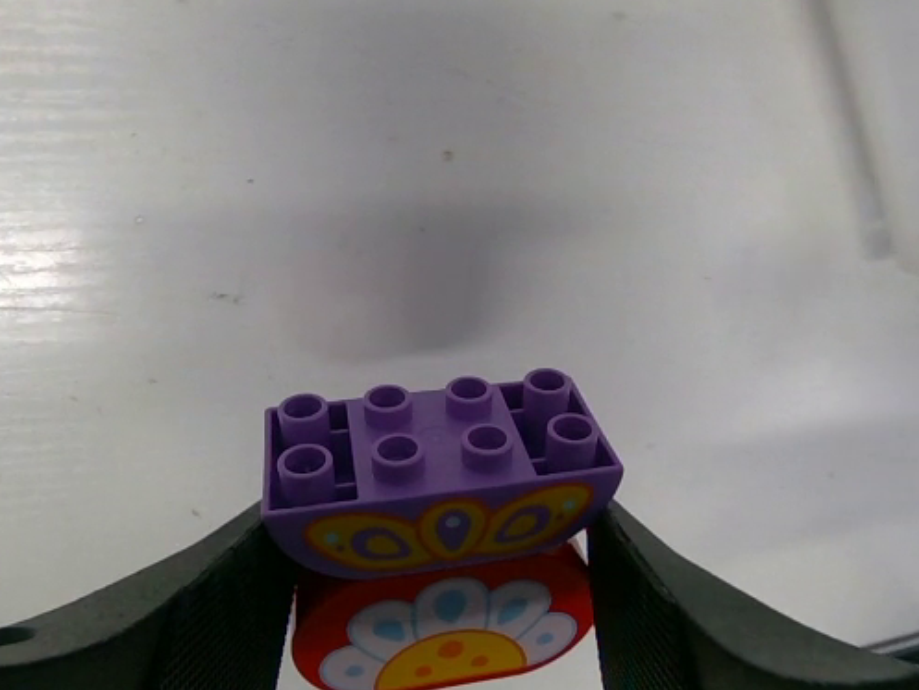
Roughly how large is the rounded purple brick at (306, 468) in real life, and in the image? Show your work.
Physical size ≈ 1.0 cm
Endpoints: (306, 444), (306, 504)
Size in the image = 504 - 444 = 60 px
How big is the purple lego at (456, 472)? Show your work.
Physical size ≈ 6.1 cm
Endpoints: (262, 494), (615, 455)
Size in the image = √((615 - 262)² + (494 - 455)²) = 355 px
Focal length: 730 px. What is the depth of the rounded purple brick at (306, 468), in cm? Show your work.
Depth = focal length · physical size / size in the image = 730 · 1.0 / 60 = 12.2 cm
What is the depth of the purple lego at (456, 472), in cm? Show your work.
Depth = focal length · physical size / size in the image = 730 · 6.1 / 355 = 12.5 cm
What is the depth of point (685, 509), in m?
0.322
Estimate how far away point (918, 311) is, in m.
0.309
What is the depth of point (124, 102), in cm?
18.0
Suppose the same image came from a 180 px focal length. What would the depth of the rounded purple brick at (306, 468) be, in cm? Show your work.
Depth = focal length · physical size / size in the image = 180 · 1.0 / 60 = 3.0 cm
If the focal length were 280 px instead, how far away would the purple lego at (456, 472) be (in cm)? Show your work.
Depth = focal length · physical size / size in the image = 280 · 6.1 / 355 = 4.8 cm
